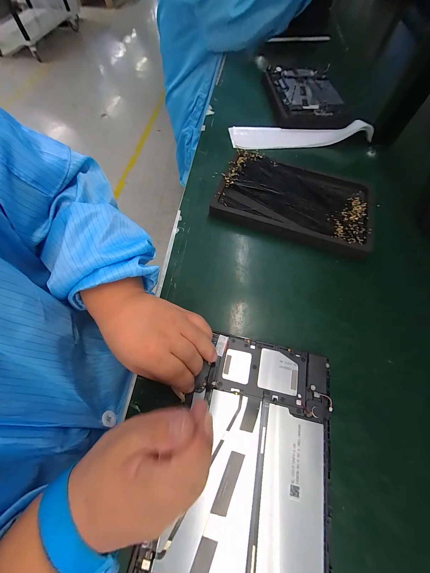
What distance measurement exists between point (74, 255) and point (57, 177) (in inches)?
3.01

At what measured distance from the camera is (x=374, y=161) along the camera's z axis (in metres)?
0.404

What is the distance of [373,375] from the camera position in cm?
24.7

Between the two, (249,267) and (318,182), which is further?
(318,182)

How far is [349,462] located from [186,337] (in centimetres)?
20.2

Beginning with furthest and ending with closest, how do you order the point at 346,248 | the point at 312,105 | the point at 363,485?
1. the point at 312,105
2. the point at 346,248
3. the point at 363,485

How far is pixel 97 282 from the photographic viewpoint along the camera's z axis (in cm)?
19.3

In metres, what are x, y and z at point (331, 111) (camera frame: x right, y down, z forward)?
(0.245, -0.368, 0.447)

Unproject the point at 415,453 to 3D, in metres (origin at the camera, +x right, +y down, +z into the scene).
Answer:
(0.203, 0.169, 0.215)

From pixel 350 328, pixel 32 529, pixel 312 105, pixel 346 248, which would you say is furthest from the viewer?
pixel 312 105

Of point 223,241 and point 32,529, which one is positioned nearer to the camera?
point 32,529

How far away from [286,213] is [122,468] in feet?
1.152

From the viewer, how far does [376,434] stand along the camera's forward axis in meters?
0.220

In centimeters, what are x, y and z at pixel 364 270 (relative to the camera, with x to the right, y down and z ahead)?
(22.3, -2.4, 31.7)

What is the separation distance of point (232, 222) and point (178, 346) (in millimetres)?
220

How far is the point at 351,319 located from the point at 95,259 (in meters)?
0.307

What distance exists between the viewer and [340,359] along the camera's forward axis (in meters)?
0.254

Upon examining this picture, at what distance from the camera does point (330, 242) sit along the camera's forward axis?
1.013 ft

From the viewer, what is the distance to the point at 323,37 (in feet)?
2.230

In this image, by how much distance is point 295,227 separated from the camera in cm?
32.5

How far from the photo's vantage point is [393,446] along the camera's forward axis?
217mm

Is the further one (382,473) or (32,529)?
(382,473)

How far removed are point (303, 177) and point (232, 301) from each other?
0.854ft
